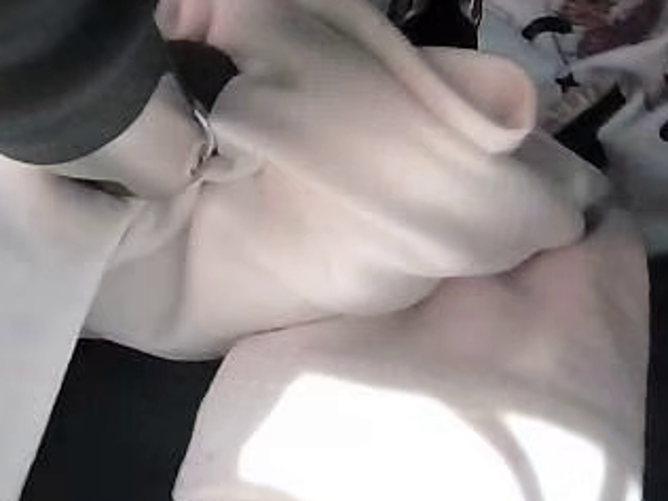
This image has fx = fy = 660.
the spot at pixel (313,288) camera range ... 103mm.
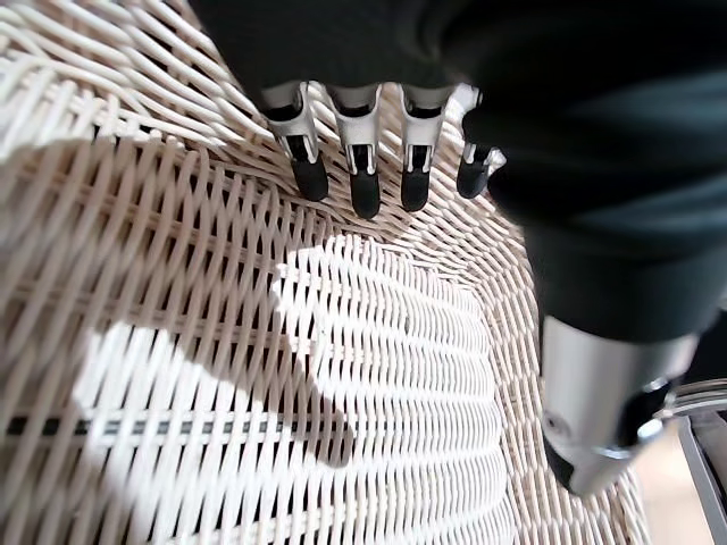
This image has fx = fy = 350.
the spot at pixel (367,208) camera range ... 157mm.
